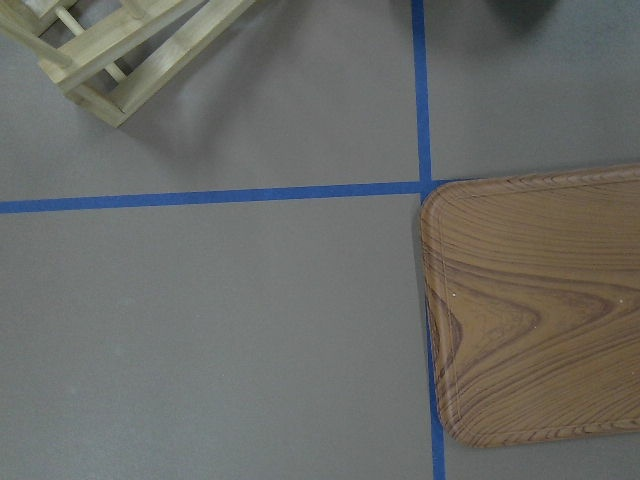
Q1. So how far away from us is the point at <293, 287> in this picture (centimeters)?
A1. 38.7 cm

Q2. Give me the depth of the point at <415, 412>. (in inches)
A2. 15.2 in

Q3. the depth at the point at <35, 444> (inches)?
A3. 15.3 in

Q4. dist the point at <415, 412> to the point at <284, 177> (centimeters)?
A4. 22.3 cm

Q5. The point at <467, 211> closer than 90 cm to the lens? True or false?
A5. true

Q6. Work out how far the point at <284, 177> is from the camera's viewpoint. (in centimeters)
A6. 38.7 cm

